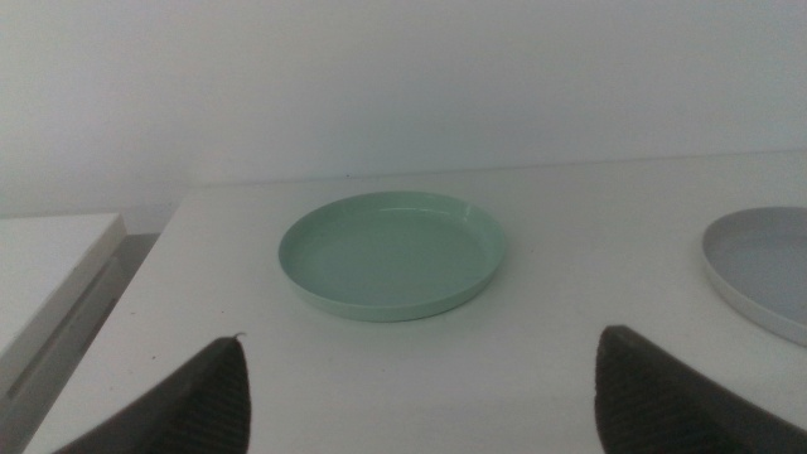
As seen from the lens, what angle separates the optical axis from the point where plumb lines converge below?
around 61°
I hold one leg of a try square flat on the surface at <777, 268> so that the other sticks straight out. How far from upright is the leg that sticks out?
around 1°
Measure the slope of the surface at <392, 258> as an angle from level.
around 0°
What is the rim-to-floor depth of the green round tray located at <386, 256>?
around 1.6 cm
